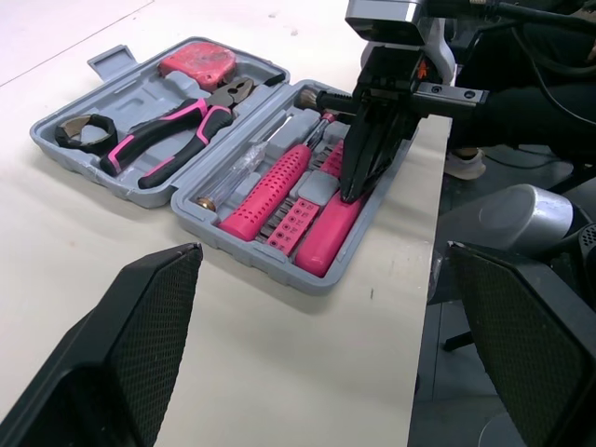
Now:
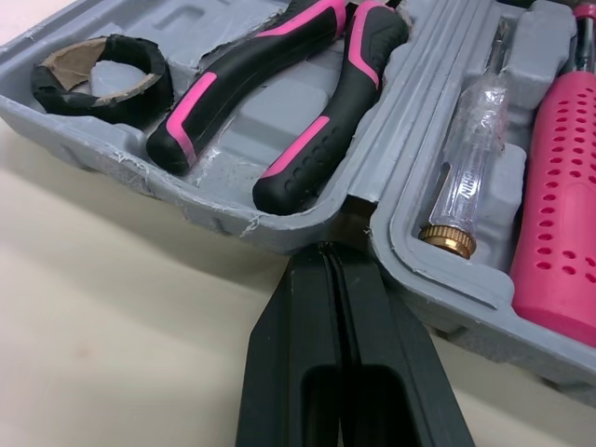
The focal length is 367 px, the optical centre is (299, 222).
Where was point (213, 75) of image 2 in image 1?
[132, 136]
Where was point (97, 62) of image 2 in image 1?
[85, 125]
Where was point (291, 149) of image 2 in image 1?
[156, 167]
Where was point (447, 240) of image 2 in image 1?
[203, 203]
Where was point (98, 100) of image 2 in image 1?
[82, 143]
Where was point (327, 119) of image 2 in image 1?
[174, 157]
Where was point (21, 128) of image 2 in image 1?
[49, 152]
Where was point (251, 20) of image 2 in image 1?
[160, 110]
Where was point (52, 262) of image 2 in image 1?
[55, 205]
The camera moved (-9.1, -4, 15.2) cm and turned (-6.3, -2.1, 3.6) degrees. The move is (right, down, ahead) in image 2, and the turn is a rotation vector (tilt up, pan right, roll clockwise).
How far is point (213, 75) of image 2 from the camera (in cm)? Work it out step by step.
Same point in image 1: (132, 136)
Lens distortion: small
Corrected for the turn = (132, 136) rotated by (6.3, 2.1, -3.6) degrees = (137, 105)
Disparity in x = 137 - 213 = -76 px
Pixels from centre = 137 - 299 = -162 px
Depth = (focal length * move right - pixels from centre * move ahead) / disparity = (367 * (-9.1) - (-162) * 15.2) / (-76) = (-3339.7 - (-2462.4)) / (-76) = -877.3 / (-76) = 11.5 cm
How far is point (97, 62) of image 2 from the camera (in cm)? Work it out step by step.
Same point in image 1: (85, 125)
Lens distortion: small
Corrected for the turn = (85, 125) rotated by (6.3, 2.1, -3.6) degrees = (89, 97)
Disparity in y = 97 - 62 = 35 px
Pixels from centre = 97 - 222 = -125 px
Depth = (focal length * move down - pixels from centre * move ahead) / disparity = (367 * (-4) - (-125) * 15.2) / 35 = (-1468 - (-1900)) / 35 = 432 / 35 = 12.3 cm
